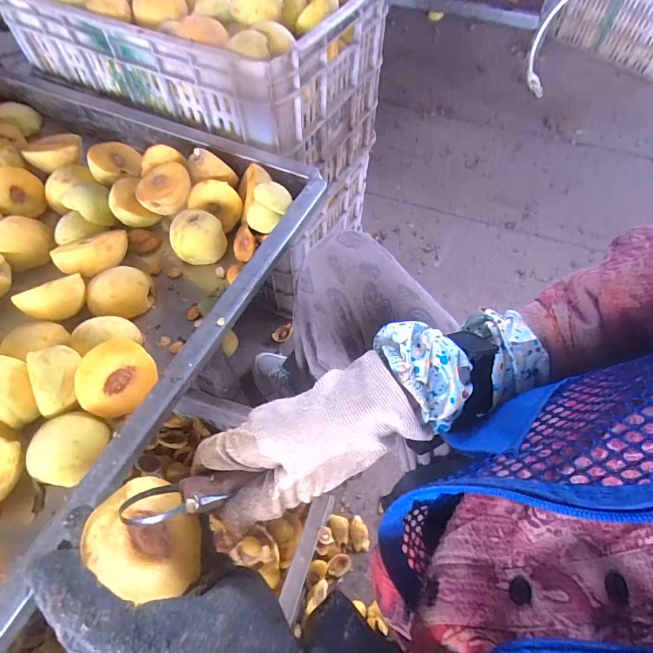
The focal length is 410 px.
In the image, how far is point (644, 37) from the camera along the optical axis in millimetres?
1398

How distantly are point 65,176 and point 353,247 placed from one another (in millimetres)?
400

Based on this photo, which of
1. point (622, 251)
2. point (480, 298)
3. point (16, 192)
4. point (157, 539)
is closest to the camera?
point (157, 539)

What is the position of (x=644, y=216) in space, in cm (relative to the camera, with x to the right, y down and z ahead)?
(86.4, -29.8, 110.4)

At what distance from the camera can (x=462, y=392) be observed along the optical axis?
0.841ft

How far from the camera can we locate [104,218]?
1.603ft

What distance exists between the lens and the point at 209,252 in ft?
1.542

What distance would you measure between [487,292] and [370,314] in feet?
2.247

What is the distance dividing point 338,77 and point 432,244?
54.3 cm

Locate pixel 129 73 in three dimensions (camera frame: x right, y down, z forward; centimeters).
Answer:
(-27.1, -34.9, 56.2)

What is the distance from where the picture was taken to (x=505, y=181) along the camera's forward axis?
1.198 meters

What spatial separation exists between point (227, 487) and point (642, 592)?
0.687ft

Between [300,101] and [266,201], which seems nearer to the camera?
[266,201]

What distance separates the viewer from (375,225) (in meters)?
1.090

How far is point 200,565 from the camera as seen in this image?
254 millimetres

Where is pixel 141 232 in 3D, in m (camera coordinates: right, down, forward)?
(-0.227, -0.115, 0.498)

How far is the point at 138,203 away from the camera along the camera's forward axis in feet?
1.579

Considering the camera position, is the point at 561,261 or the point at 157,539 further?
the point at 561,261

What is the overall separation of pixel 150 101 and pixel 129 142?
0.066 meters

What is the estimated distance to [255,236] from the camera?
49.9 cm

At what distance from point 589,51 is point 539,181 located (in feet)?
2.797

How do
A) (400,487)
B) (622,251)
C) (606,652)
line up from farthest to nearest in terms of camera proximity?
(400,487), (622,251), (606,652)

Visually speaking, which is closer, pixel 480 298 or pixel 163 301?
pixel 163 301
